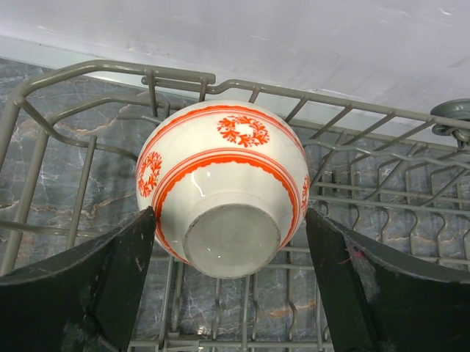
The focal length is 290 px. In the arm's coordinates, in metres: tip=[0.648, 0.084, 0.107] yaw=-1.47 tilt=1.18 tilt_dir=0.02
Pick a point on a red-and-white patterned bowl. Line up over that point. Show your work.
Red-and-white patterned bowl: pixel (222, 172)
Where the gripper would land: (230, 216)
Gap right in the picture ≈ -0.007 m
Gap up in the picture ≈ 0.018 m
Picture right, in the arm's axes = (cos(yaw), sin(yaw)) = (cos(-1.47), sin(-1.47)) = (0.101, -0.995)
Picture up, in the arm's axes = (-sin(yaw), cos(yaw)) = (0.995, 0.101)
Move = gap right × picture right + gap up × picture up = -0.007 × (0.101, -0.995) + 0.018 × (0.995, 0.101) = (0.017, 0.009) m
Goal = tip + move = (0.648, 0.084) + (0.017, 0.009) = (0.665, 0.093) m
Length of the move = √(0.017² + 0.009²) = 0.019 m
Lined up before moving (within 0.02 m)? 0.019 < 0.02, so yes
